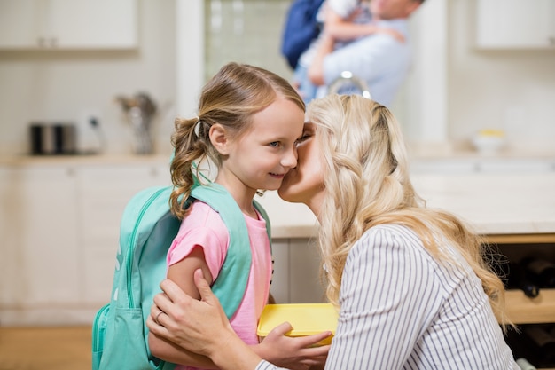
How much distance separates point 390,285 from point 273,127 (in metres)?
0.40

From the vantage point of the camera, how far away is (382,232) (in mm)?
985

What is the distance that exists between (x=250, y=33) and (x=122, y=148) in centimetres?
128

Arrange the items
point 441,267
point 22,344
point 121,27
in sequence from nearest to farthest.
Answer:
1. point 441,267
2. point 22,344
3. point 121,27

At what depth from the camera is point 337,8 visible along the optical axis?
3943 mm

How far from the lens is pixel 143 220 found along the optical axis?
112cm

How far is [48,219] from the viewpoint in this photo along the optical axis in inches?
147

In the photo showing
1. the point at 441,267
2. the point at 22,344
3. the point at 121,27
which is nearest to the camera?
the point at 441,267

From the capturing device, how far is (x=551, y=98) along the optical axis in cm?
461

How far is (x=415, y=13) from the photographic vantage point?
4188 mm

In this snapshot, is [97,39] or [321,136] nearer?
[321,136]

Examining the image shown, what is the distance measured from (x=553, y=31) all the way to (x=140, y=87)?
300 cm

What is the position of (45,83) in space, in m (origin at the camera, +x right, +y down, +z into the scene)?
(-1.70, -0.74, 4.32)

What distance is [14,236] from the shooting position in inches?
147

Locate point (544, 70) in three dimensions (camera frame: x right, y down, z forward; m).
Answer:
(2.07, -0.89, 4.56)

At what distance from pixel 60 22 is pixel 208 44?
3.41ft

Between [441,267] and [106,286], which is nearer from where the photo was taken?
[441,267]

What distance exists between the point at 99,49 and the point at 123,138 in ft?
2.18

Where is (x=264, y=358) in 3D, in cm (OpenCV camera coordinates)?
(-2, 32, 109)

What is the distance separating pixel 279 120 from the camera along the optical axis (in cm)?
116

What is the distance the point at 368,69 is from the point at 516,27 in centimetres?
115

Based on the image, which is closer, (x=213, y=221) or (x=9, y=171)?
(x=213, y=221)

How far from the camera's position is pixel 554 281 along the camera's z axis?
150cm
